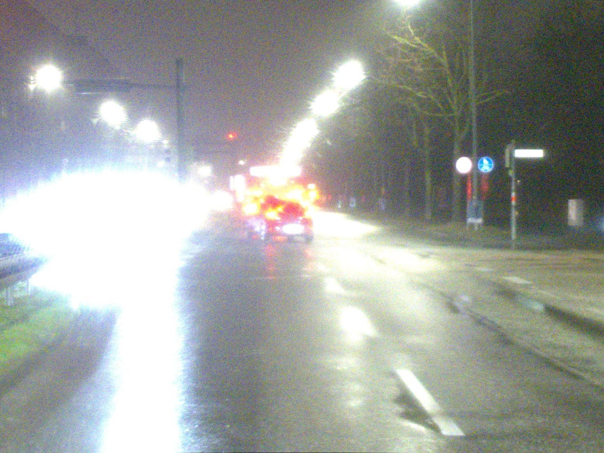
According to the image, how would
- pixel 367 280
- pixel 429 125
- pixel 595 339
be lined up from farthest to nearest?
1. pixel 429 125
2. pixel 367 280
3. pixel 595 339

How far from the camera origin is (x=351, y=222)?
4217cm

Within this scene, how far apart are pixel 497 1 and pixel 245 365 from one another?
4598 cm

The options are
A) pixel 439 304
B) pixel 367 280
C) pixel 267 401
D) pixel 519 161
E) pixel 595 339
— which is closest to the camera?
pixel 267 401

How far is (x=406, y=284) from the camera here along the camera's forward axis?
22.0 m

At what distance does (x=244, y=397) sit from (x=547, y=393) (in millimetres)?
2466

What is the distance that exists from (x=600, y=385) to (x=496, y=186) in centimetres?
4251

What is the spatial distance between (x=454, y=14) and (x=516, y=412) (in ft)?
166

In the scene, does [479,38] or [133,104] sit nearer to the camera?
[133,104]

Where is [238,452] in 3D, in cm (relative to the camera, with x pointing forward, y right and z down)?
(788, -39, 137)

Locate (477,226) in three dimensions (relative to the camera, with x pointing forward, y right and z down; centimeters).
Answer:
(5283, 715, 0)

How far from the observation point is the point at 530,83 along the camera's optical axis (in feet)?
181

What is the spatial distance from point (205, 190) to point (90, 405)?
32677mm

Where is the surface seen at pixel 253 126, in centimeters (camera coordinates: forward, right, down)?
(4204, -156, -324)

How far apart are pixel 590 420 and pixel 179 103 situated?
3379 centimetres

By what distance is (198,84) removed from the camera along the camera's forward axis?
41.9 m

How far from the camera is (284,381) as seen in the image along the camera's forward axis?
11049 millimetres

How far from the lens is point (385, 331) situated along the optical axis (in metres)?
14.8

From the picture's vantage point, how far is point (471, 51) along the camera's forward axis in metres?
58.7

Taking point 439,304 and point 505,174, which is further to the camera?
point 505,174

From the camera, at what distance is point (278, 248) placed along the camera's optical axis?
42.2m

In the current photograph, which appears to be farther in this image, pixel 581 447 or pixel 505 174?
pixel 505 174

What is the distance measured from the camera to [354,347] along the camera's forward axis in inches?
522
